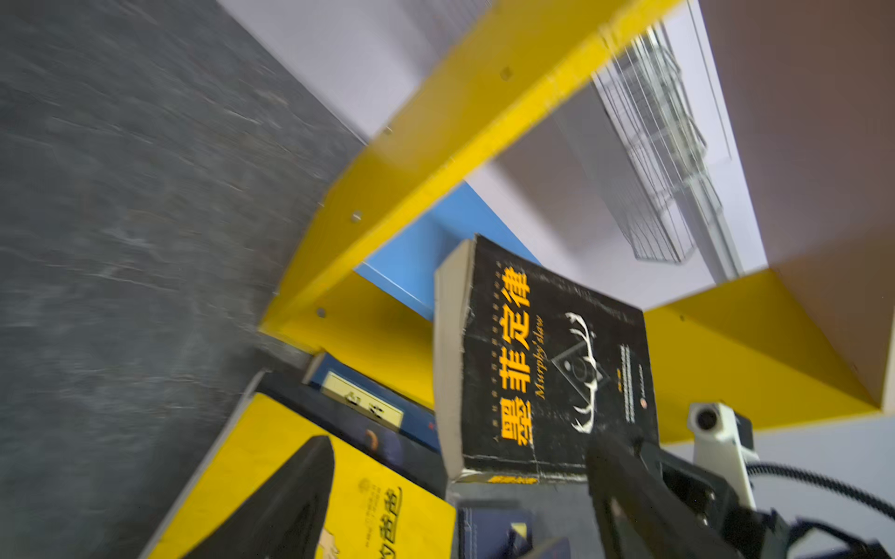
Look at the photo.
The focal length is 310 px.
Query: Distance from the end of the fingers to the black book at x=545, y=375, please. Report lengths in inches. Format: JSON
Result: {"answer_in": 5.9}
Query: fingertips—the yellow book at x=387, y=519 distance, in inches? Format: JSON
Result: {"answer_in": 8.3}
